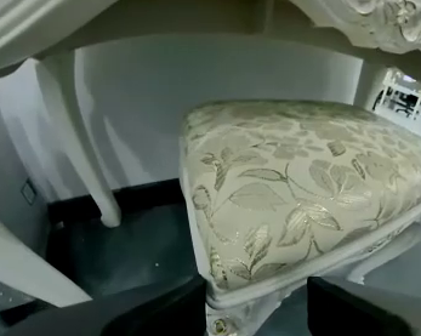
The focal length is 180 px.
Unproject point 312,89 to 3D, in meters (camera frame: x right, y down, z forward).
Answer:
(0.336, -0.285, 0.547)

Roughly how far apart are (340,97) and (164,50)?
2.039 feet

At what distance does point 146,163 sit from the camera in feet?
1.979

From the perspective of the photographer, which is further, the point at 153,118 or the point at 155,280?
the point at 153,118

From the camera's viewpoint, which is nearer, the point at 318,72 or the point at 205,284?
the point at 205,284

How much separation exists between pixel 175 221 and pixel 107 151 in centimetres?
30.6

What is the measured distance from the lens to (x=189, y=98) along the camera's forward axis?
1.714 ft

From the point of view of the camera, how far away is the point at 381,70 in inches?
15.85

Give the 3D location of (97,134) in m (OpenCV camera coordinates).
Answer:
(-0.332, -0.102, 0.525)

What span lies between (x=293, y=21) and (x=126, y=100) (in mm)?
472

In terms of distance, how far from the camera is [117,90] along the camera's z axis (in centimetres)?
47.6

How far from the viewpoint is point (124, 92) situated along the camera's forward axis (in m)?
0.483

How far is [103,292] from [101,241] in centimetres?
17.8

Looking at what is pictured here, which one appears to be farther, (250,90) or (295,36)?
(250,90)

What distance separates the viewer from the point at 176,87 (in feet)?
1.644

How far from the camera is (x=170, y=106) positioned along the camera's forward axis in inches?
20.67

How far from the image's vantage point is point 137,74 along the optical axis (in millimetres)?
464
